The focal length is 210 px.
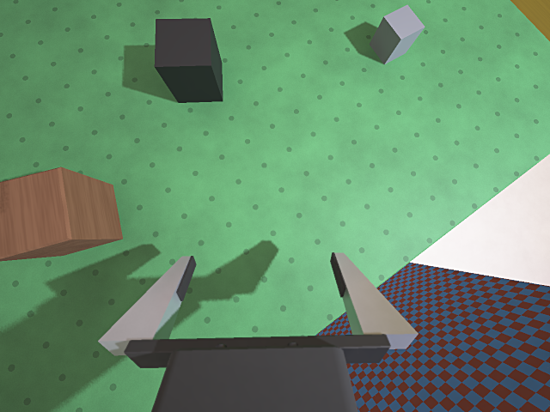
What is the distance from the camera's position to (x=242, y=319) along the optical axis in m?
0.192

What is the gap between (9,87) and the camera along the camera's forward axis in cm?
21.9

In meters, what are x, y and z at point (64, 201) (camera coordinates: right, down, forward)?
(-0.151, -0.003, 0.149)

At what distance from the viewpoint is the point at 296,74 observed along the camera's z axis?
0.233 meters

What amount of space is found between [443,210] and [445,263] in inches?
41.21

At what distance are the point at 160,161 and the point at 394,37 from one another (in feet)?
0.890

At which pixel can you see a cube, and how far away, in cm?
(396, 33), 20.9 cm

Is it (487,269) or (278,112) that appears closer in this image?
(278,112)

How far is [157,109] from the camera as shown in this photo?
0.724 ft

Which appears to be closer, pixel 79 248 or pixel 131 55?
pixel 79 248

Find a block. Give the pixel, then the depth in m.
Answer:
(56,215), 0.147 m

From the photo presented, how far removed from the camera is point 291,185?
0.698 ft

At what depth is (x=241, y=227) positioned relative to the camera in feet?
0.671

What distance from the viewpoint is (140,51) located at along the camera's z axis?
0.230 m

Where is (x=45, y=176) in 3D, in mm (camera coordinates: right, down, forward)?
(-167, -21, 151)

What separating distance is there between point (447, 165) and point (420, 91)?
0.292ft

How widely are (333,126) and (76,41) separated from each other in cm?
29.7

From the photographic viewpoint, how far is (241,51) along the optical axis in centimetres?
23.5

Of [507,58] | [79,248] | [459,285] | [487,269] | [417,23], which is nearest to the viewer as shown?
[79,248]
